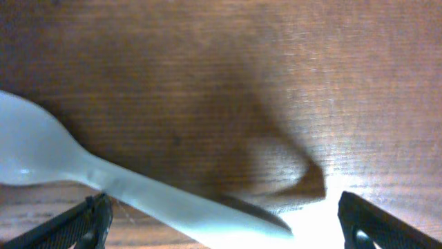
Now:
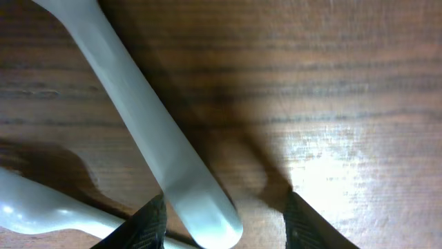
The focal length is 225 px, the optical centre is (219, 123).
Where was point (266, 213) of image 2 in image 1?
out of view
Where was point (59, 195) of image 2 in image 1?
out of view
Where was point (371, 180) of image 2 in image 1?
out of view
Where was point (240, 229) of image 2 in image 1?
out of view
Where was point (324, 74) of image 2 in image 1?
[271, 198]
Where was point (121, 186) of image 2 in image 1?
out of view
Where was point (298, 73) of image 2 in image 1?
[252, 199]
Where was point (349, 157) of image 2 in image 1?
out of view
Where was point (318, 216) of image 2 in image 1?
on the gripper
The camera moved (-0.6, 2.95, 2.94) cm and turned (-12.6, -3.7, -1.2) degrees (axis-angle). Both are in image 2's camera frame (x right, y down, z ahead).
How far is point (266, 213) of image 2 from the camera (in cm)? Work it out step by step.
In image 1: out of view, so can't triangulate
Estimated depth ≈ 9.9 cm
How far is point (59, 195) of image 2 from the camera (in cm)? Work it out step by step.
In image 1: out of view, so can't triangulate
Estimated depth ≈ 9.2 cm
